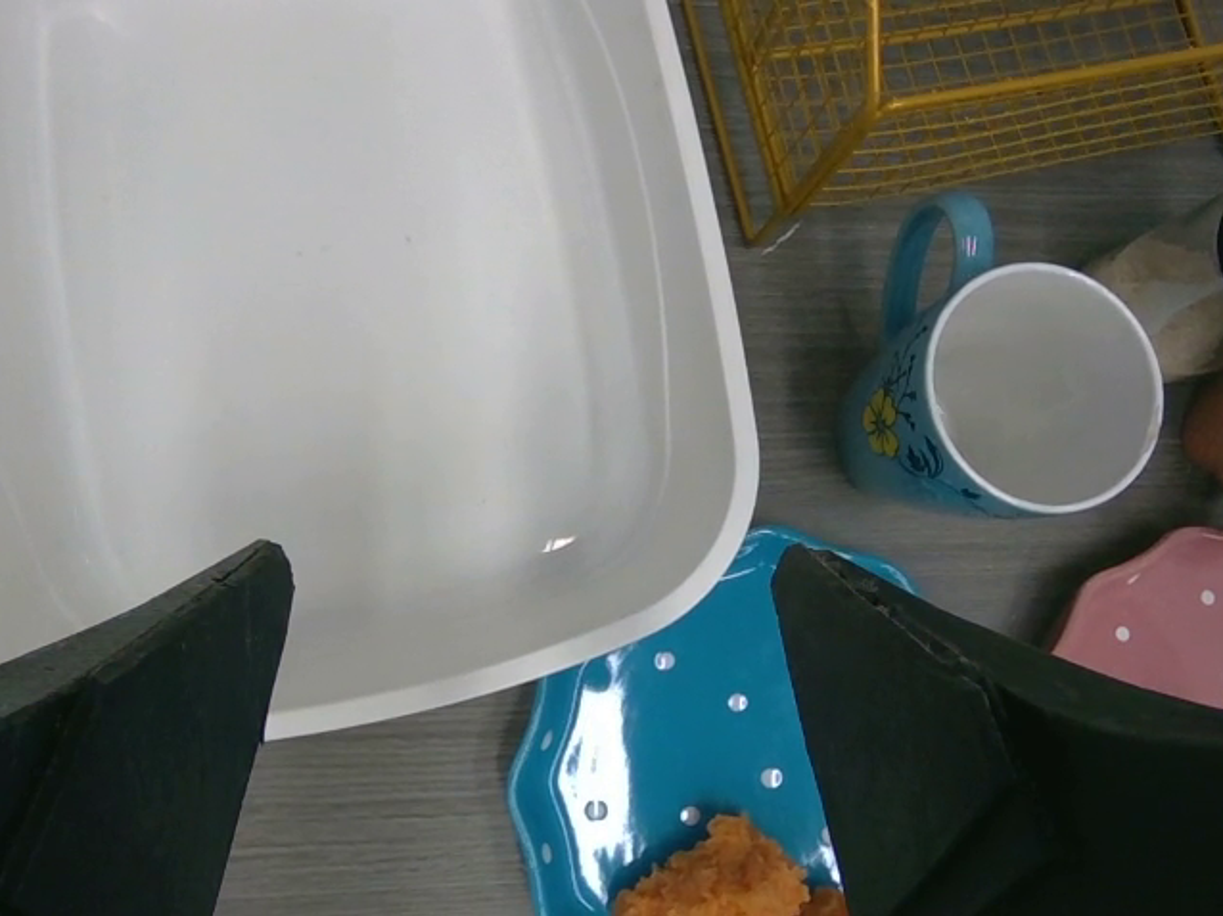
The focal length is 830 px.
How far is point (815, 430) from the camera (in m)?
0.361
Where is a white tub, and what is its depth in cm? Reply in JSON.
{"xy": [282, 286], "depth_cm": 34.5}
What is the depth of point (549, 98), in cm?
36.3
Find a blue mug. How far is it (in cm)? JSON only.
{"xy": [999, 412], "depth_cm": 32.7}
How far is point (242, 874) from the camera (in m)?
0.315
